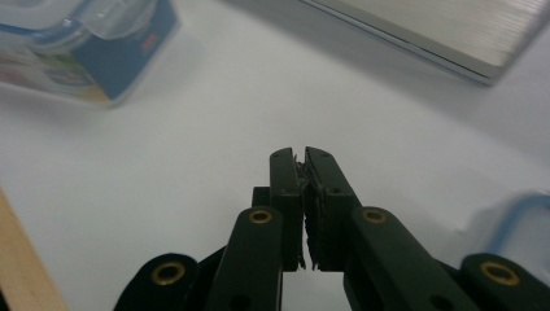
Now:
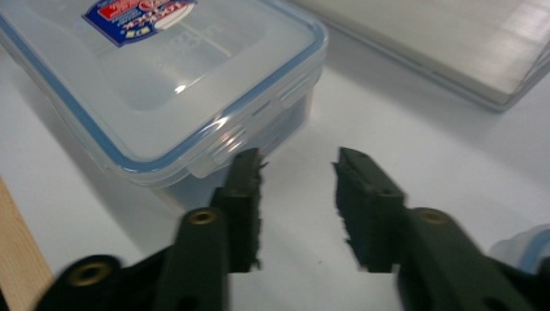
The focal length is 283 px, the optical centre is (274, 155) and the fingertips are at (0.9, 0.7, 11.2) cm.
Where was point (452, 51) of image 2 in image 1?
[439, 25]
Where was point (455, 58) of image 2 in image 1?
[443, 33]
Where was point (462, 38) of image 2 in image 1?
[451, 11]
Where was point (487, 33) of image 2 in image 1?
[477, 4]
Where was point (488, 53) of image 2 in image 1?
[477, 26]
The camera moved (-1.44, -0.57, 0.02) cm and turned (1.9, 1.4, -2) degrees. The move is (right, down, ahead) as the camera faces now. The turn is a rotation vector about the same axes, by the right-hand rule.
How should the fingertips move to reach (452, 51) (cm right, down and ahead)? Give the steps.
Match in image 1: (439, 25)
Lens distortion: small
Corrected for the turn = (439, 25) rotated by (-1.9, -1.4, 2) degrees = (432, 43)
Shift in x = 432 − 452 = -20 px
Pixels from centre = 432 − 274 = 158 px
Depth = (focal length × move right − pixels from centre × move ahead) / shift = (283 × (-1.44) − 158 × 0.02) / (-20) = (-407.52 − 3.16) / (-20) = -410.68 / (-20) = 20.5 cm
Right of the camera ≈ 13.0 cm
Down from the camera ≈ -7.7 cm
Offset = (right, down, depth) − fingertips = (13.0, -7.7, 20.5) − (0.9, 0.7, 11.2) = (12.1, -8.4, 9.3) cm
Is that point where the fingertips would close? no
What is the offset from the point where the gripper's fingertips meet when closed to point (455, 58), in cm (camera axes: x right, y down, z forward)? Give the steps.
Match in image 1: (443, 33)
Lens distortion: small
Corrected for the turn = (443, 33) rotated by (-1.9, -1.4, 2) degrees = (435, 51)
Shift in x = 435 − 455 = -20 px
Pixels from centre = 435 − 274 = 161 px
Depth = (focal length × move right − pixels from centre × move ahead) / shift = (283 × (-1.44) − 161 × 0.02) / (-20) = (-407.52 − 3.22) / (-20) = -410.74 / (-20) = 20.5 cm
Right of the camera ≈ 13.3 cm
Down from the camera ≈ -7.1 cm
Offset = (right, down, depth) − fingertips = (13.3, -7.1, 20.5) − (0.9, 0.7, 11.2) = (12.4, -7.8, 9.3) cm
Is that point where the fingertips would close? no
